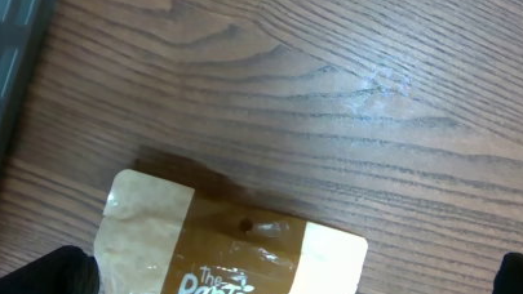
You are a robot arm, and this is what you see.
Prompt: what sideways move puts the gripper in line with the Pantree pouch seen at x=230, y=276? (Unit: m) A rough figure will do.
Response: 0.03 m to the left

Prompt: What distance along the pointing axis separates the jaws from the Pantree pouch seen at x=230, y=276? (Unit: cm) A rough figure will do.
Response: ~10 cm

